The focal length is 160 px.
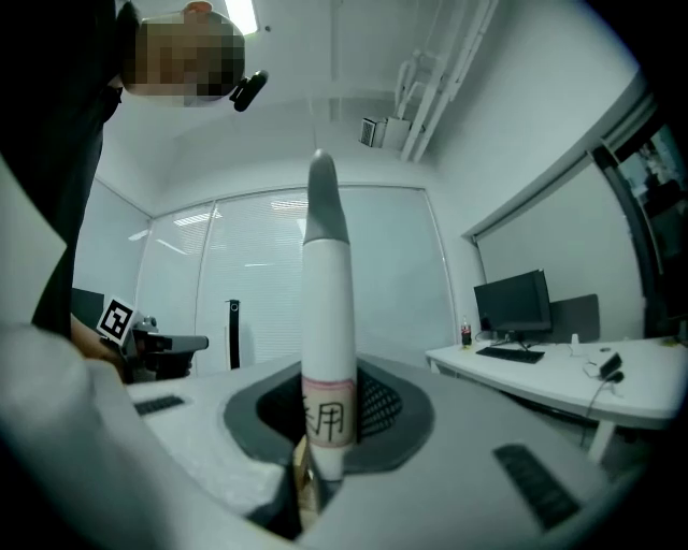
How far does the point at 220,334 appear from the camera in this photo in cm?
114.5

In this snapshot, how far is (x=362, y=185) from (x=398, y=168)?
522 mm

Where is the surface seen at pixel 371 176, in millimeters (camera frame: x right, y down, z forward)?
(318, -1012, 1521)

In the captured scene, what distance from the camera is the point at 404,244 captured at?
4.500 ft

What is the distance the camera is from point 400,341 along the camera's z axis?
1184 millimetres

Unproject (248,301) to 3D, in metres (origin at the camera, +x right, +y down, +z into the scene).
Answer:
(-0.753, 0.222, 1.223)

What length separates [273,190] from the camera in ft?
4.754

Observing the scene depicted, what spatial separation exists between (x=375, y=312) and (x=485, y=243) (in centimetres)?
123.6

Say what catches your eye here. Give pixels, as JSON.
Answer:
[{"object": "broom handle", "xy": [325, 313]}]

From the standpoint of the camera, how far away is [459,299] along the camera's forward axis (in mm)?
1247

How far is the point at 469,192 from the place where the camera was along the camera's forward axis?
118.9cm

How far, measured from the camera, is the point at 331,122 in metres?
1.743

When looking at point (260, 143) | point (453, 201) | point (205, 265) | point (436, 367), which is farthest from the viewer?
point (260, 143)

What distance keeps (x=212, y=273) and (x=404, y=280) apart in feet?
5.578

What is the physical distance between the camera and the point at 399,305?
1250 mm

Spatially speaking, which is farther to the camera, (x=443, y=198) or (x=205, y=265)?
(x=443, y=198)

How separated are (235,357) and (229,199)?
1.528 metres

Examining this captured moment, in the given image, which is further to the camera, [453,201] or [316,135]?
[316,135]
